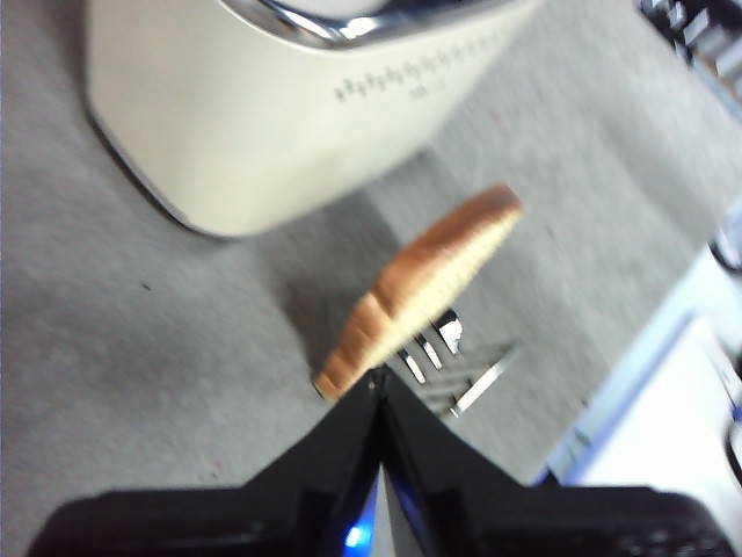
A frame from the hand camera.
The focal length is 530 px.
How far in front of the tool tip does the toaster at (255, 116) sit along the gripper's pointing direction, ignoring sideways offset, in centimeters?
13.7
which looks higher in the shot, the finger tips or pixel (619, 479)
the finger tips
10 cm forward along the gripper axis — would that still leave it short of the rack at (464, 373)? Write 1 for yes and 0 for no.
1
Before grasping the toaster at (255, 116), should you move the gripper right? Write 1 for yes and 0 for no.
0
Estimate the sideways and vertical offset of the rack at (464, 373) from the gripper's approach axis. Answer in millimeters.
right: 60 and down: 126
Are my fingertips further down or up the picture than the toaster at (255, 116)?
down
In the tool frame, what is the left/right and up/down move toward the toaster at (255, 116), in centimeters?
left: 5.6 and up: 5.7
